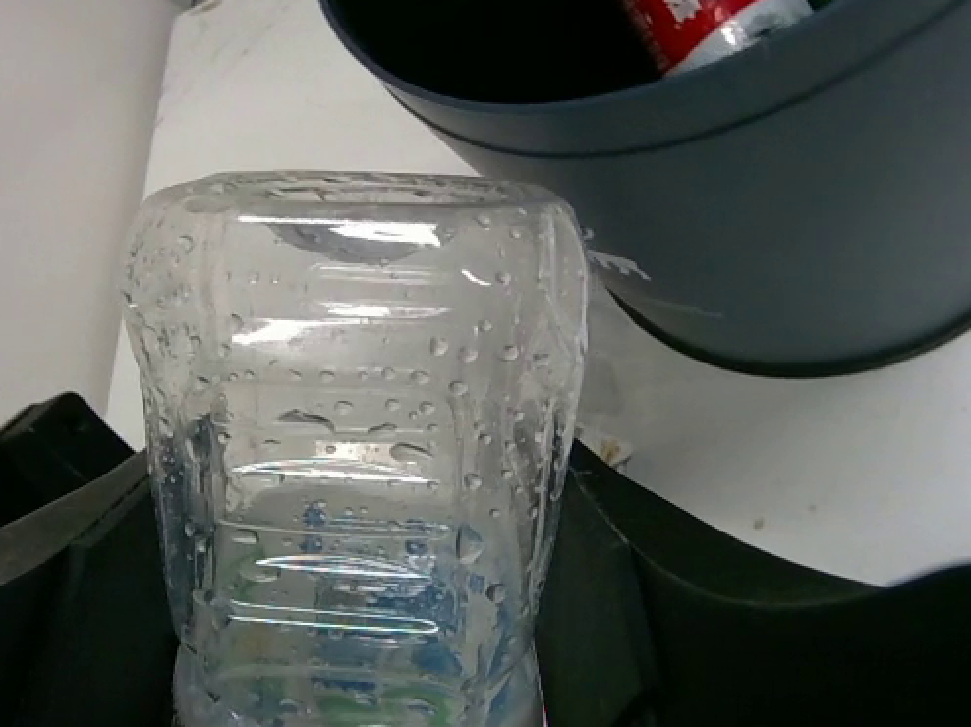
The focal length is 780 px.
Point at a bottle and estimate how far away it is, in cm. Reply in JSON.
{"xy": [358, 344], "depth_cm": 10.2}
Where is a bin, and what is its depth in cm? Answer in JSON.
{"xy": [799, 203], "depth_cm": 21.4}
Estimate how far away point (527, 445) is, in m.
0.11
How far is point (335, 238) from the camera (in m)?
0.10
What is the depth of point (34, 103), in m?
0.69
